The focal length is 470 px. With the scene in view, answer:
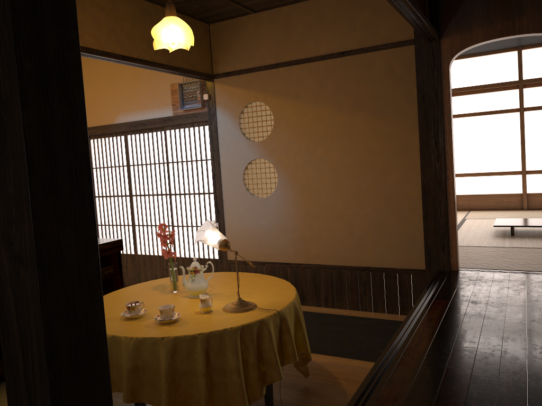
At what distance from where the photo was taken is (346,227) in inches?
179

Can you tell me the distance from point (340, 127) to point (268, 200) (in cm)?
108

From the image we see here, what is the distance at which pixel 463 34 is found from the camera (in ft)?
12.8

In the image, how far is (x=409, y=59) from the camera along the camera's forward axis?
4.14 m

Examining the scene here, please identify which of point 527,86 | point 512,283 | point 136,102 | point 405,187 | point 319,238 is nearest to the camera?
point 512,283

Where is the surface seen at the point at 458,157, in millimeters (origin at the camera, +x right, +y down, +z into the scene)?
(4699, -793, 11750)

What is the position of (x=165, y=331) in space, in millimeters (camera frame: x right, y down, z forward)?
(-533, 716, 2368)

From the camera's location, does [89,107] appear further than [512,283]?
Yes

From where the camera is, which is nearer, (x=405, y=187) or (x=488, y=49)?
(x=405, y=187)

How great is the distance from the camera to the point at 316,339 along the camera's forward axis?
3916mm

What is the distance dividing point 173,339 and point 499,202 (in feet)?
22.7

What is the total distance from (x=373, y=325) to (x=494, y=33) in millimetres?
2648

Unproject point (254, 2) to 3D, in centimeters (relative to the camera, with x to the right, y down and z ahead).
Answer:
(-16, -180, 453)

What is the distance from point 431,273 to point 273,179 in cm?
281

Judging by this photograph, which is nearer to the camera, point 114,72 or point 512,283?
point 512,283

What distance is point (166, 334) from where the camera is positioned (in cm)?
231

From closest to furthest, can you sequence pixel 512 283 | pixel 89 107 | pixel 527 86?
pixel 512 283 → pixel 89 107 → pixel 527 86

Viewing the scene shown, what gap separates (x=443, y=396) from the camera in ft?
6.70

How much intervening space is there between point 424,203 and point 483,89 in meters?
4.42

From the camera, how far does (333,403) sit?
9.48ft

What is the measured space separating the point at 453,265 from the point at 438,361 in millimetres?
1891

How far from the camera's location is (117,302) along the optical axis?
295cm

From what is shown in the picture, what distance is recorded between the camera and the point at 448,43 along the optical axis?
3978 millimetres
